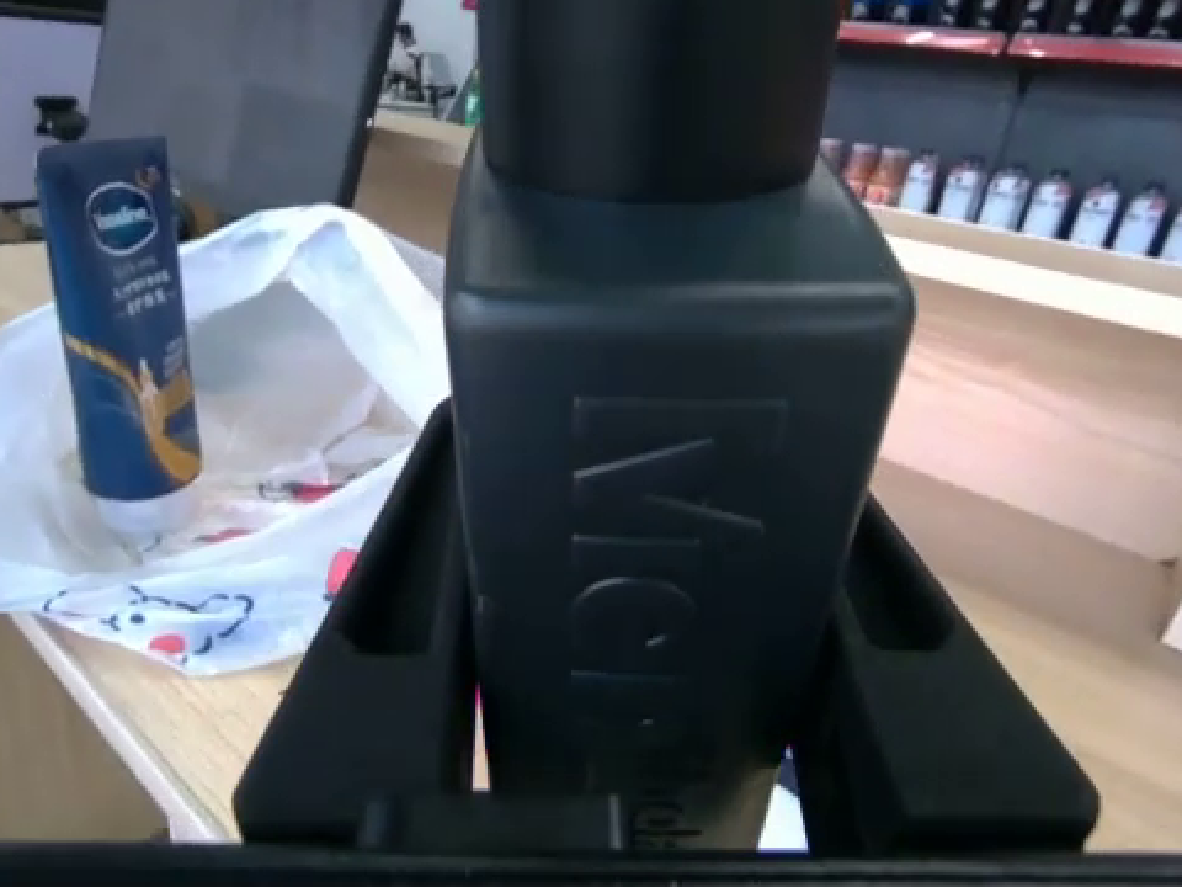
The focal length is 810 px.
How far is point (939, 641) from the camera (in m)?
0.08
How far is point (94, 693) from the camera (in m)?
0.32
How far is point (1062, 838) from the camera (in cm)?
6.3
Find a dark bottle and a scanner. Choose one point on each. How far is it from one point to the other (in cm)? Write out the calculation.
Dark bottle: at (675, 282), depth ~ 5.6 cm
Scanner: at (643, 575), depth ~ 7.0 cm
Difference in the image plane ~ 2.2 cm
Depth difference = 7.0 - 5.6 = 1.4 cm
Distance = sqrt(difference in the image plane**2 + depth difference**2) = sqrt(2.2**2 + 1.4**2) = 2.6 cm
